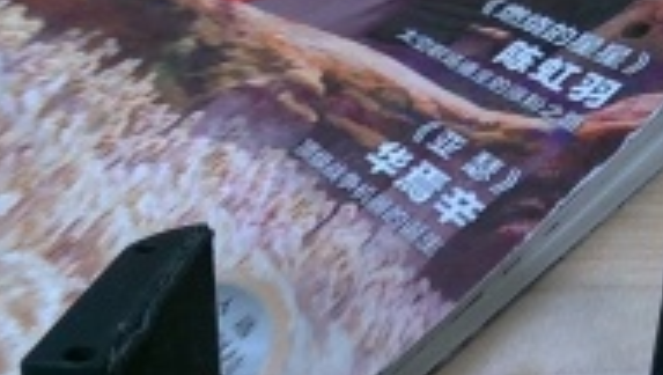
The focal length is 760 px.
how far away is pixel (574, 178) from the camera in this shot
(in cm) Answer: It's roughly 12.1 centimetres from the lens.
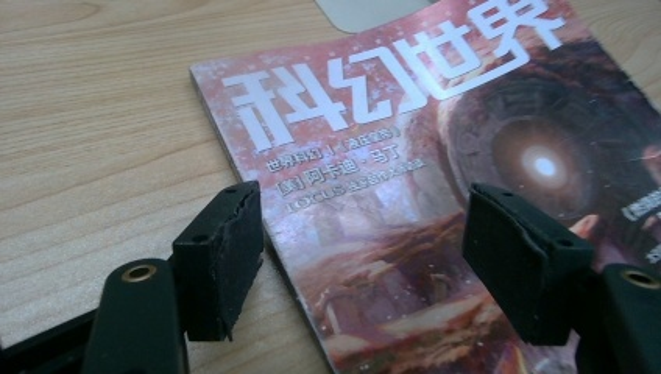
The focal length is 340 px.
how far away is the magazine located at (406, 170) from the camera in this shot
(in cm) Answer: It's roughly 13.4 centimetres from the lens.
